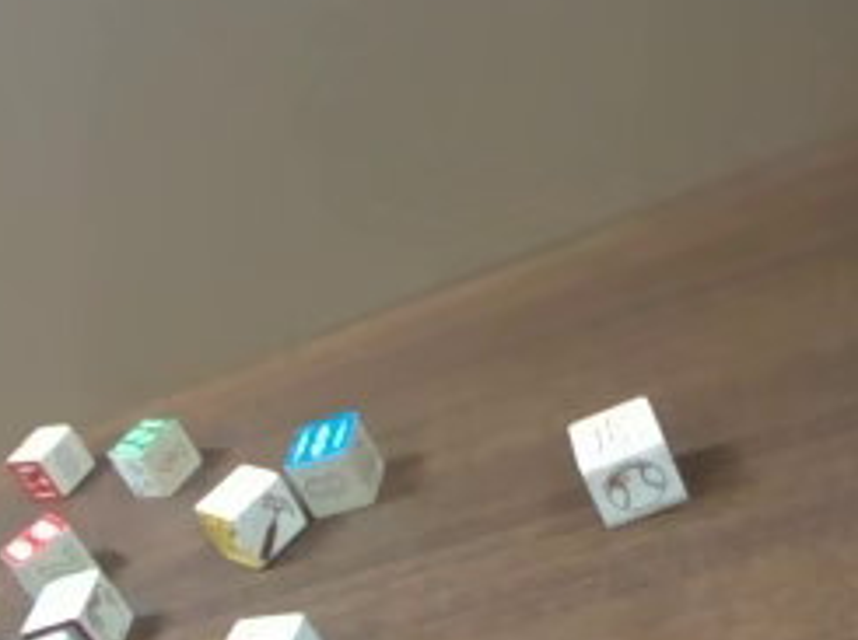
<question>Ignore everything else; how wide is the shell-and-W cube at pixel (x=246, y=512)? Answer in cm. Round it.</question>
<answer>Somewhere near 4 cm.</answer>
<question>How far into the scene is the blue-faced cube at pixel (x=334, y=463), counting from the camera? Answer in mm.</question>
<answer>About 474 mm from the camera.</answer>
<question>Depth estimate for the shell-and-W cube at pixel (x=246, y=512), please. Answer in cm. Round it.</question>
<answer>47 cm from the camera.</answer>
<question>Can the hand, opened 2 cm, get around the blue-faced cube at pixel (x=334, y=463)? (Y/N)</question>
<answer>N.</answer>
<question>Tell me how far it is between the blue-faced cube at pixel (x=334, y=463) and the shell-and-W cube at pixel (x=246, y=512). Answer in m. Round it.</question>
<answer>Roughly 0.04 m in a straight line.</answer>
